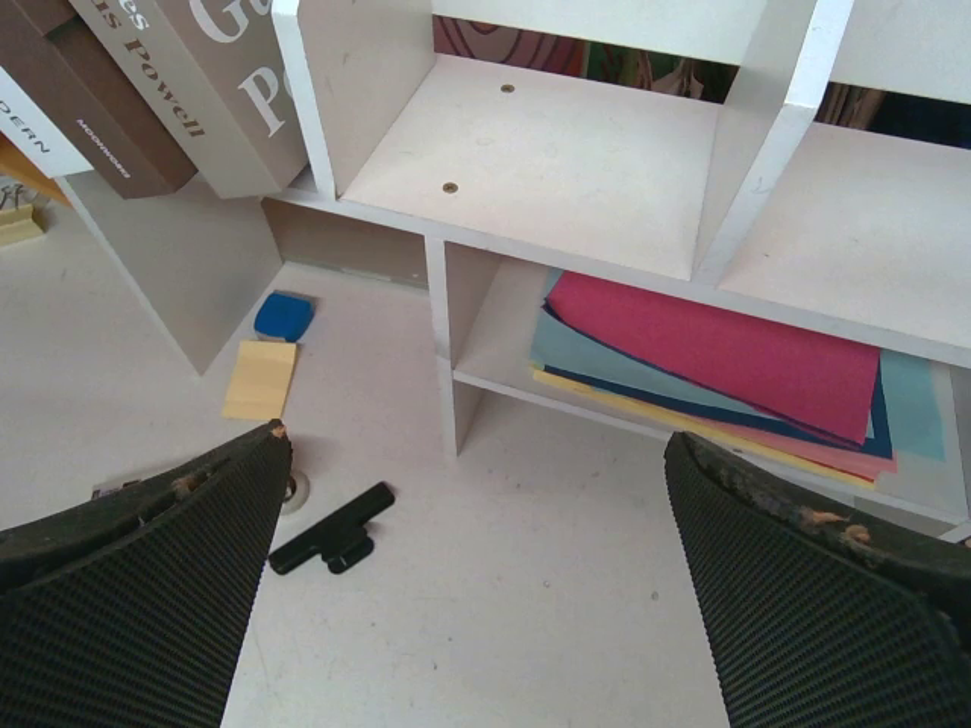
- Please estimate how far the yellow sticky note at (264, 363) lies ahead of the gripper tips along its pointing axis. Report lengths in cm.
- approximately 26.3 cm
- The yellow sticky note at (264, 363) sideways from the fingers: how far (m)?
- 0.196 m to the left
